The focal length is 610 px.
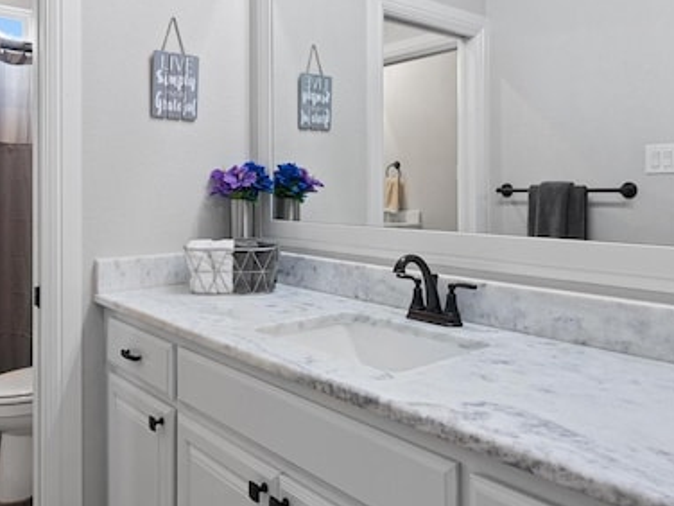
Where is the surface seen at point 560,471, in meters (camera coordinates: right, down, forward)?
(0.25, 0.24, 0.73)

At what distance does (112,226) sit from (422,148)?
968mm

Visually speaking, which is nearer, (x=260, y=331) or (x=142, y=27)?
(x=260, y=331)

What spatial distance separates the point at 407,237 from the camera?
5.51 feet

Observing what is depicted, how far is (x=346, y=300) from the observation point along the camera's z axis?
1.78 meters

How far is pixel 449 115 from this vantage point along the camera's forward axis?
1590mm

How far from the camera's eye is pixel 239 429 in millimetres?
1276

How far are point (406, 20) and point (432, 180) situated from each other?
17.8 inches

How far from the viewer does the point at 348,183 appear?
191 cm

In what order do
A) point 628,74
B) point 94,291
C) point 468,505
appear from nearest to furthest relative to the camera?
point 468,505, point 628,74, point 94,291

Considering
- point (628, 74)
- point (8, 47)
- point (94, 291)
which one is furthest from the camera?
point (8, 47)

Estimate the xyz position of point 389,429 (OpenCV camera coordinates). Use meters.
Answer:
(0.08, 0.26, 0.96)

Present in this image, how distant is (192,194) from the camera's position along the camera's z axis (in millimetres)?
2038

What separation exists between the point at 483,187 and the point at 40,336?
1.32m

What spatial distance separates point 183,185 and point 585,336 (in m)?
1.31

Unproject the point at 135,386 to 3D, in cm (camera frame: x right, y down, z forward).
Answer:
(-55, 36, 168)

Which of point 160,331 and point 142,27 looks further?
point 142,27

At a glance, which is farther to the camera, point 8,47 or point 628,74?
point 8,47

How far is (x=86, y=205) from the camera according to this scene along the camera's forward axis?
1.80 metres

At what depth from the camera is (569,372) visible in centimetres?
109

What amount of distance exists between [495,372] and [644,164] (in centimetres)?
52

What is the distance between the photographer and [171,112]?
6.37 ft

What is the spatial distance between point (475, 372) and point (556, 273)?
397mm
